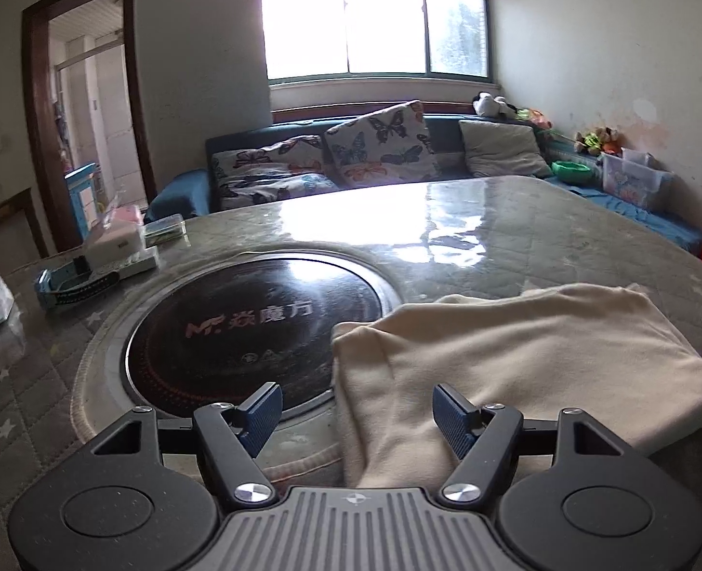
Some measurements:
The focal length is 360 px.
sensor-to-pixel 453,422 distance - 0.11 metres
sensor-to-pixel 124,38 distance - 1.40 metres
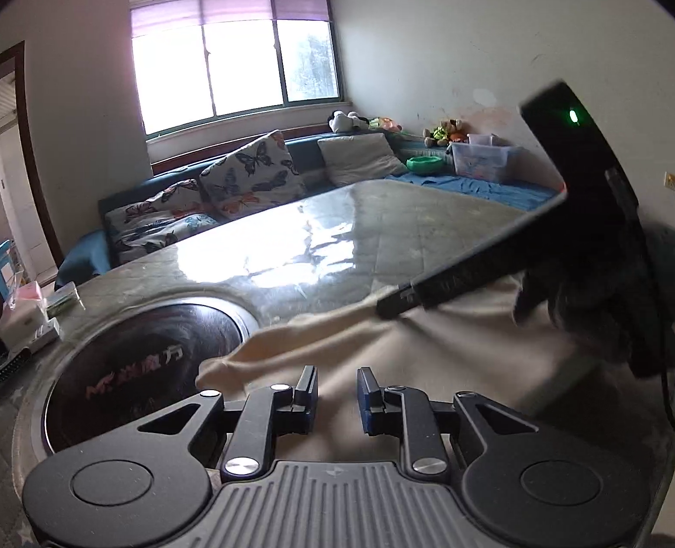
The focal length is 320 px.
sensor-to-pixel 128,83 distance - 1.44 metres
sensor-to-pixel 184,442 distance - 0.06 metres
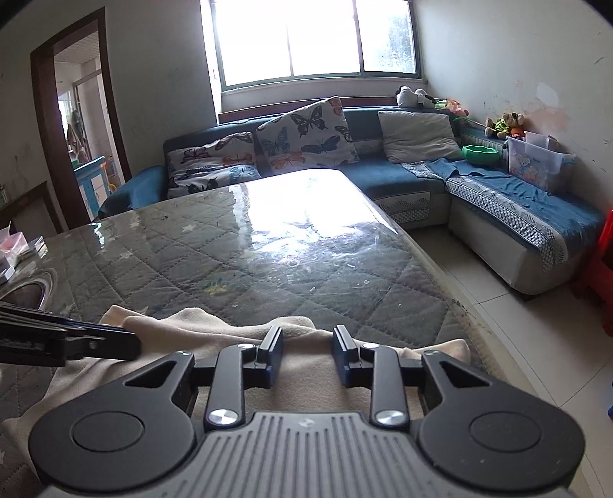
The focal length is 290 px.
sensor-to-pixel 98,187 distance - 2.68 metres
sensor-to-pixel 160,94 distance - 1.60 metres
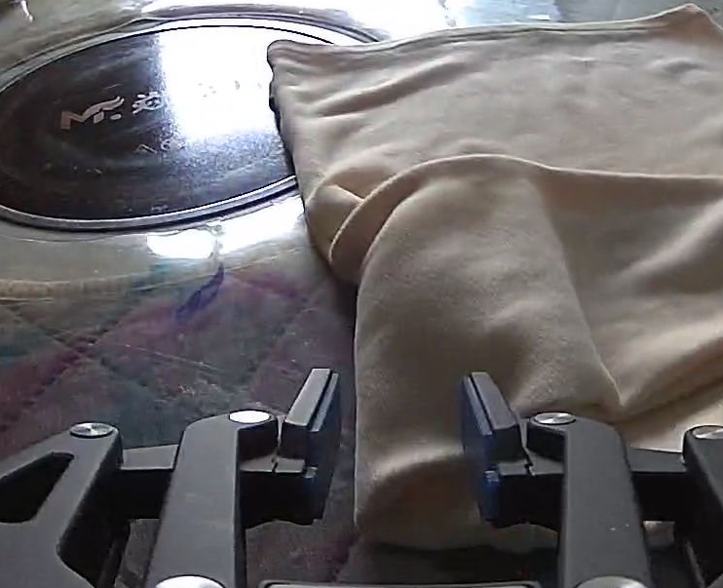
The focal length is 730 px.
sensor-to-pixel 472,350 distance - 0.18 metres
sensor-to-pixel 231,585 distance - 0.07 metres
